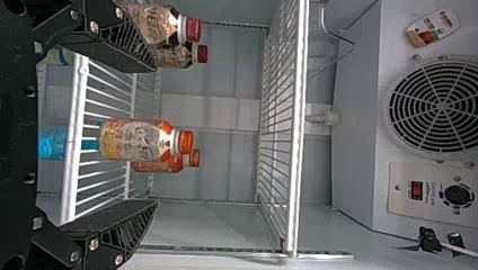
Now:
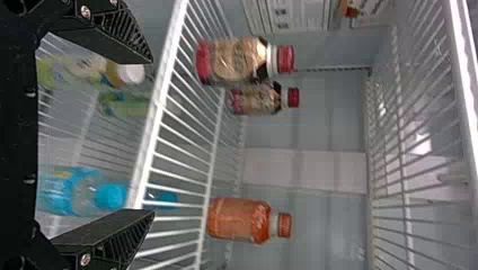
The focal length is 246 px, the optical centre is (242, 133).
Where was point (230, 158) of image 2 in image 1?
[147, 103]
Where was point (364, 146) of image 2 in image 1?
[259, 94]
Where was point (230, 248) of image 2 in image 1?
[151, 177]
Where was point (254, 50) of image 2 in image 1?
[166, 20]
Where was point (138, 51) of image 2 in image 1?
moved
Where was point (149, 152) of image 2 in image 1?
[80, 113]
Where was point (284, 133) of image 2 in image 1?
[196, 81]
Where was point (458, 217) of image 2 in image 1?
[312, 143]
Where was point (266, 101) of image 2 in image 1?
[178, 57]
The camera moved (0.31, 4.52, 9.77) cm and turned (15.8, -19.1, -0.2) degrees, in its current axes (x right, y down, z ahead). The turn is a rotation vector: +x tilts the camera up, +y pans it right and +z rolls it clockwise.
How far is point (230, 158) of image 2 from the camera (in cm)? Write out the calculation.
Match in image 1: (147, 103)
Lens distortion: small
Without the rotation = (147, 103) rotated by (-15.8, 19.1, 0.2) degrees = (234, 171)
Parallax in y = 171 - 158 = 13 px
Pixels from centre = 171 - 133 = 38 px
Depth = (focal length * move down - pixels from centre * move ahead) / parallax = (246 * 4.52 - 38 * 9.77) / 13 = (1111.92 - 371.26) / 13 = 740.66 / 13 = 57.0 cm
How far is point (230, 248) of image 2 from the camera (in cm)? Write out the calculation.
Match in image 1: (151, 177)
Lens distortion: small
Without the rotation = (151, 177) rotated by (-15.8, 19.1, 0.2) degrees = (233, 247)
Parallax in x = 233 - 230 = 3 px, too small to triangulate
Depth by eye: about 51.1 cm
